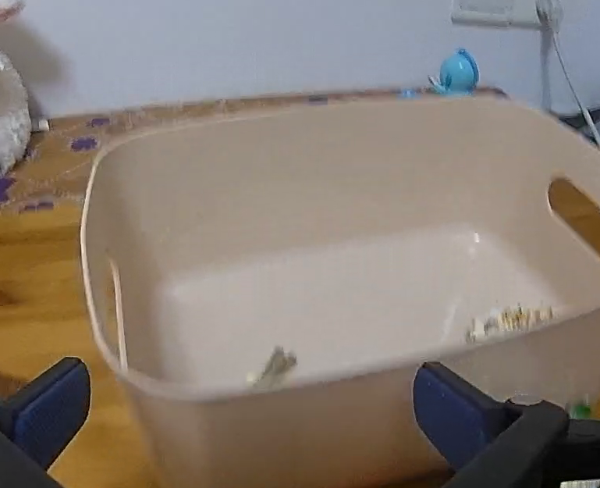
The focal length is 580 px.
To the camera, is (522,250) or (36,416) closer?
(36,416)

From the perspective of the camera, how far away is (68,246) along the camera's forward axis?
17.27 inches

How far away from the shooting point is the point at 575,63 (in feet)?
2.496

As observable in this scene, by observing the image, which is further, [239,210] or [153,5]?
[153,5]

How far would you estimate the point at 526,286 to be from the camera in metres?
0.405

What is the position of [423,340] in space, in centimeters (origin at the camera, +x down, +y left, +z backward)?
(6.2, -8.0, -36.7)

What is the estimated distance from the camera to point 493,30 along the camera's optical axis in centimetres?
70.0

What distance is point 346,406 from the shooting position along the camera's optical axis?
20.6 cm

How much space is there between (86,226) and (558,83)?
0.741m

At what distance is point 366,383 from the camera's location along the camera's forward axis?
0.199 metres

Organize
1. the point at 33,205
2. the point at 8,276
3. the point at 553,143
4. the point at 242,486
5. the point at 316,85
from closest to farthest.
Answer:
the point at 242,486, the point at 553,143, the point at 8,276, the point at 33,205, the point at 316,85

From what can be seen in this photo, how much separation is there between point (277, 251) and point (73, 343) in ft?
0.508

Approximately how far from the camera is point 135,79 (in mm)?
632

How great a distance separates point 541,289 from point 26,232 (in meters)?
0.410

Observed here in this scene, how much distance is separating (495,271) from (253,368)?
19.8cm

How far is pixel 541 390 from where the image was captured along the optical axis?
255 mm

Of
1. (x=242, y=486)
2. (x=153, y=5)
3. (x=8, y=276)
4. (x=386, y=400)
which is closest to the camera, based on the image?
(x=386, y=400)

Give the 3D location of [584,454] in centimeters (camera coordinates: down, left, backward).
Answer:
(3.7, -5.1, -9.0)

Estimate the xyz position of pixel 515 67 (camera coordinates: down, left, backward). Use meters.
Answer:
(-0.240, -0.301, -0.742)

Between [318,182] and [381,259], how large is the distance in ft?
0.262

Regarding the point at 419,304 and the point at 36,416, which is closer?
the point at 36,416

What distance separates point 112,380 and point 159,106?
0.403m

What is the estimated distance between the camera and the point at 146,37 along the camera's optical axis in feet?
1.989
